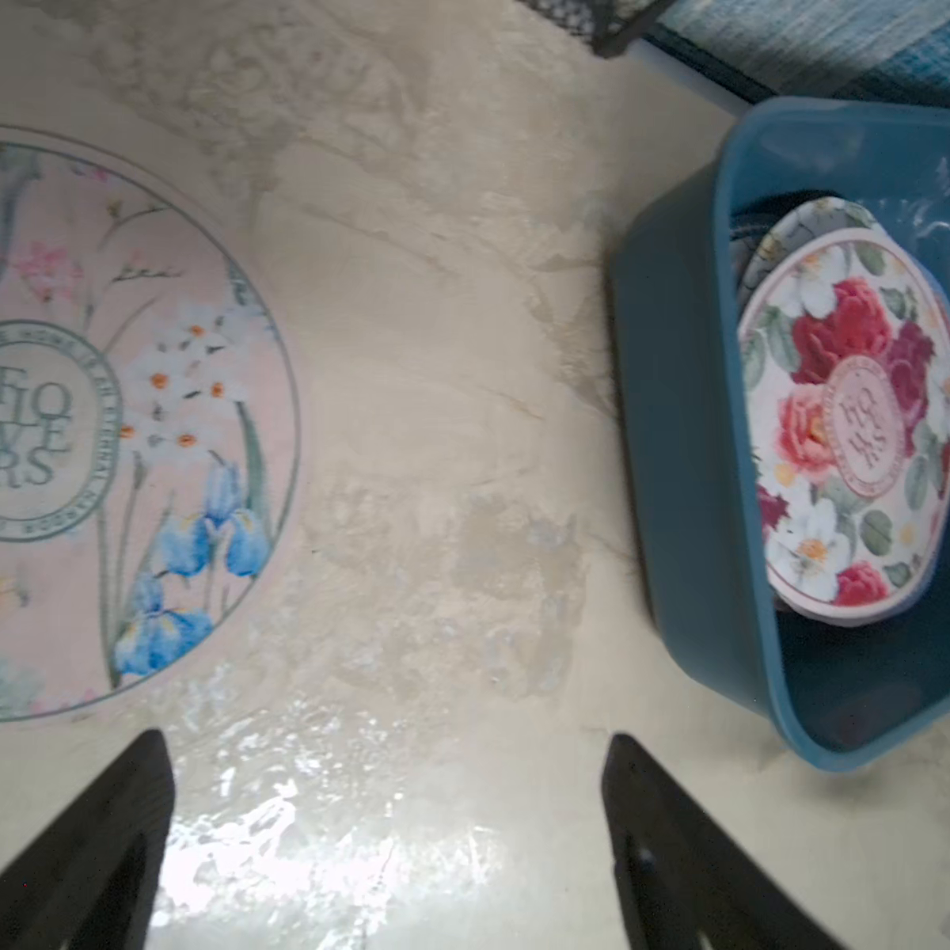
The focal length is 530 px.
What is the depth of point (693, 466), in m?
0.209
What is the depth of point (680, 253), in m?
0.199
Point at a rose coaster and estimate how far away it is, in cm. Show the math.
Pixel: (850, 370)
Opposite edges: (835, 231), (878, 618)
Apparent size = sqrt((878 - 835)**2 + (618 - 231)**2) = 389 px
Physical size ~ 18.2 cm
Depth = focal length * physical size / apparent size = 530 * 18.2 / 389 = 24.8 cm
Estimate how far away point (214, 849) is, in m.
0.186
